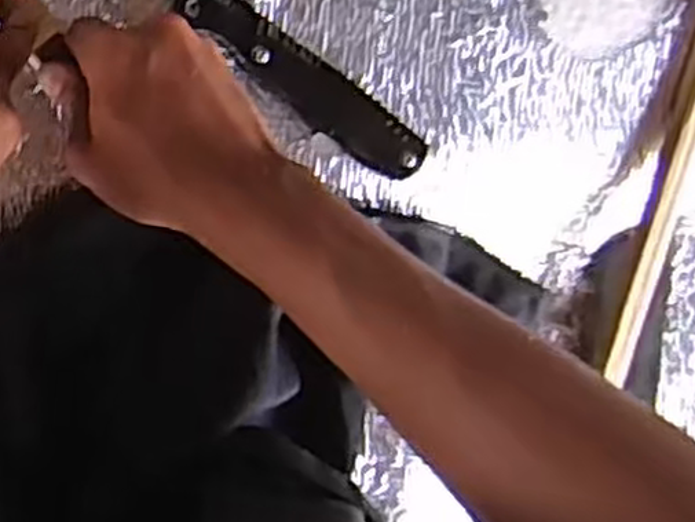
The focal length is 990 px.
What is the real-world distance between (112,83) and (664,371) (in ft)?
1.33

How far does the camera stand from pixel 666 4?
0.61 meters

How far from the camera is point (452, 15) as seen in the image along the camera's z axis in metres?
0.57

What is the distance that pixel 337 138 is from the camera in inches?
21.79

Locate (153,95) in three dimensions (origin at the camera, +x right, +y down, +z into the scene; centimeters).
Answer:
(-8.3, -7.1, 41.3)

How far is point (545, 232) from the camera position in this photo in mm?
627

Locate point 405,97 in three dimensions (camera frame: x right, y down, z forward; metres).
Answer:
(0.029, -0.093, 0.569)

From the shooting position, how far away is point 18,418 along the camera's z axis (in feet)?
1.39

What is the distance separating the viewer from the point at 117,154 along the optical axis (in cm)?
41.7

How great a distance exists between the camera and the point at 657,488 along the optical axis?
349 mm

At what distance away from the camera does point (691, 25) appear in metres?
0.62

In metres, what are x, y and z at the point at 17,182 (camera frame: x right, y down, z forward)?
(-0.175, -0.041, 0.500)

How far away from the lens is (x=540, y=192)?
0.62 metres
